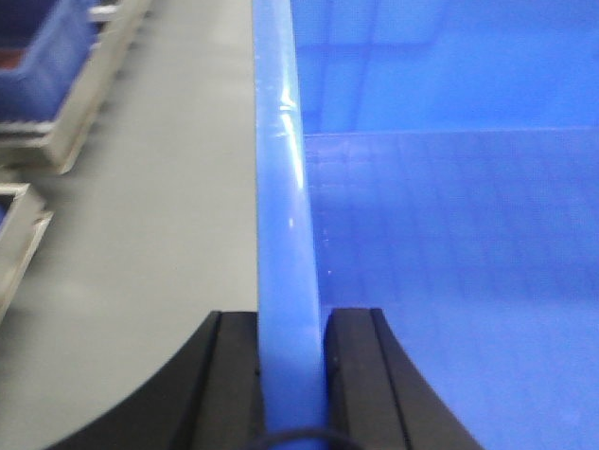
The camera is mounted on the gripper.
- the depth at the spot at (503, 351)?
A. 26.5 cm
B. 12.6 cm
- A. 26.5 cm
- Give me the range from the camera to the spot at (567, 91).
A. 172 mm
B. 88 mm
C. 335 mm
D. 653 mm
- C. 335 mm
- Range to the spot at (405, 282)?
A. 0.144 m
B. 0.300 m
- B. 0.300 m
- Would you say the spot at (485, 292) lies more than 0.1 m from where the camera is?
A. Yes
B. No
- A. Yes
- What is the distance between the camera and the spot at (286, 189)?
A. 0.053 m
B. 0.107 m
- B. 0.107 m
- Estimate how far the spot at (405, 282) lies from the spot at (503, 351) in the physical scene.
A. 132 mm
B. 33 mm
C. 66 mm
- C. 66 mm
